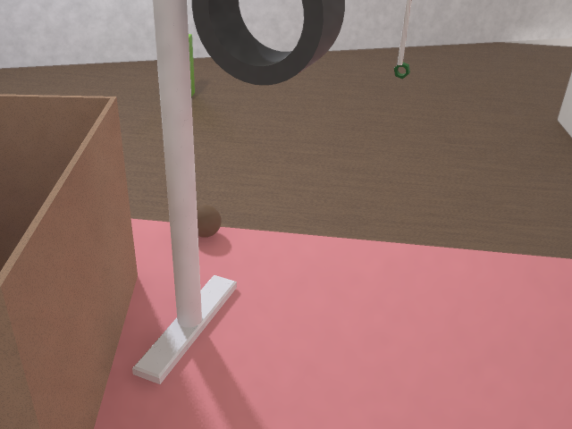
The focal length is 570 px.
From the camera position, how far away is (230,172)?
247.5 cm

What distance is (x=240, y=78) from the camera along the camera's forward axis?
0.438 m

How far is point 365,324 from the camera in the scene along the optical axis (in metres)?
0.614

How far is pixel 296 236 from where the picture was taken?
75.9cm

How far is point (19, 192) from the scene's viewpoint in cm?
60.3

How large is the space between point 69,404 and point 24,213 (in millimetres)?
272

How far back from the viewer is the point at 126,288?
611 mm

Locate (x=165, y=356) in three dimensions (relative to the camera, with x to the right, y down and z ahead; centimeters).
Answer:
(-11.6, 13.6, 54.7)

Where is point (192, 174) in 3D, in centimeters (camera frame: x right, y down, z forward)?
(-8.2, -3.5, 50.0)

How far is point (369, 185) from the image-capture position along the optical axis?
242.5 cm

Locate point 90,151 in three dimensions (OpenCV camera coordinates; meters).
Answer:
(-0.162, -0.052, 0.471)

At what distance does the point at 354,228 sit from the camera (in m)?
2.124

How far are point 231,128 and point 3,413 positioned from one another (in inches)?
103.03

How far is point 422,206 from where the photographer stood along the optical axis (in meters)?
2.284

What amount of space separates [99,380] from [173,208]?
0.545 ft

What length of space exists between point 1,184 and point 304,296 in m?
0.349
